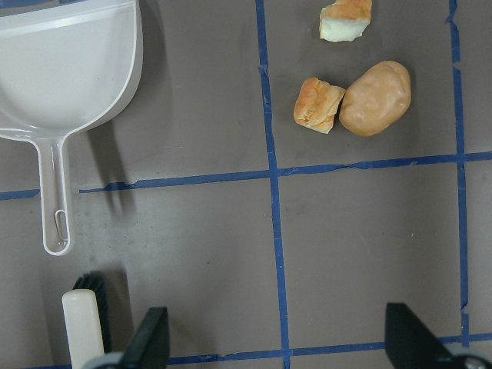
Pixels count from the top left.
in the photo, does the white dustpan have to go down or up to get to the handle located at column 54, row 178?
down
Identify the direction, left or right, in which the handle must move to be horizontally centred in the picture.
right
Please say which way the white dustpan must be moved horizontally for it to be centred in this photo.
right
